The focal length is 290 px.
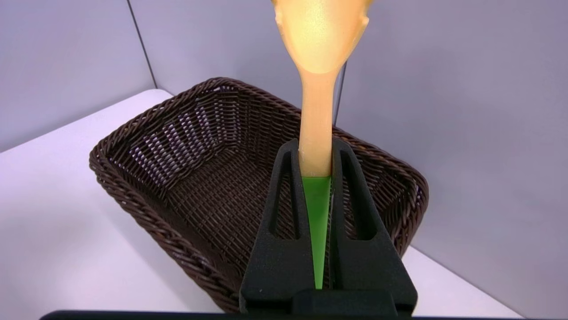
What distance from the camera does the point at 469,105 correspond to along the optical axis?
0.22 meters

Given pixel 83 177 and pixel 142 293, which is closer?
pixel 142 293

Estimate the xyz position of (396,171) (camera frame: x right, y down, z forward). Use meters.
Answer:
(0.105, 0.009, 0.273)

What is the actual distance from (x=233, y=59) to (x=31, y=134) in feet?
1.16

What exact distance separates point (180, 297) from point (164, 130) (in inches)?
7.39

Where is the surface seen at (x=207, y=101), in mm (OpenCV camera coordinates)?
(-104, -79, 378)

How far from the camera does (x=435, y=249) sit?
12.20 inches

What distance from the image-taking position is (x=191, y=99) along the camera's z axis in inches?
14.14

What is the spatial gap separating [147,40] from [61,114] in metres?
0.18

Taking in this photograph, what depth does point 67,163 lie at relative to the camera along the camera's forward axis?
1.348 ft

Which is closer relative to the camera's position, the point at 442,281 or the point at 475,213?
the point at 475,213

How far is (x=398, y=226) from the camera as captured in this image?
230mm

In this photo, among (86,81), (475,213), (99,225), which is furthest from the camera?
(86,81)

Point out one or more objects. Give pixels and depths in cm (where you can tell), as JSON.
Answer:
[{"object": "pasta spoon", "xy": [316, 110]}, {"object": "basket", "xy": [178, 178], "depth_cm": 37.4}]

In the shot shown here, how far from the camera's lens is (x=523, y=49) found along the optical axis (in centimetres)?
17.9

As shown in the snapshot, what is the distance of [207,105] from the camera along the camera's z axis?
380 millimetres

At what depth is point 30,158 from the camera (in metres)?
0.41

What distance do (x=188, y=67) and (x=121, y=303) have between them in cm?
33.9
